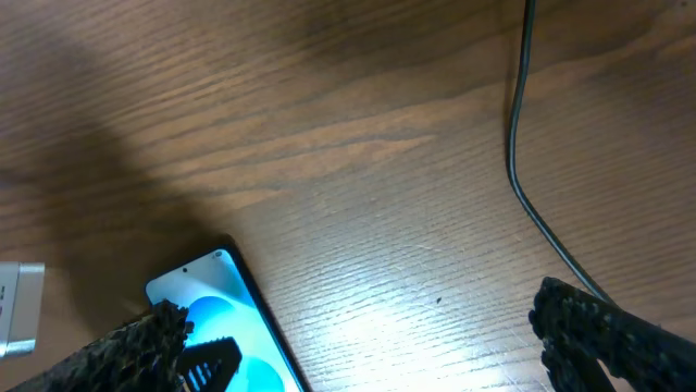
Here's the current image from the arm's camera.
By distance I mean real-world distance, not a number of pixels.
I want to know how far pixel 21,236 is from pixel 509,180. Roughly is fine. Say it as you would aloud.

Three hundred fifty-four millimetres

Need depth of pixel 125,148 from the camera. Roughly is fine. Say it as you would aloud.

Two hundred forty-nine millimetres

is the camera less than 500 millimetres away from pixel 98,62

Yep

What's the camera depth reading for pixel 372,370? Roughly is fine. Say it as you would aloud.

Two hundred forty-seven millimetres

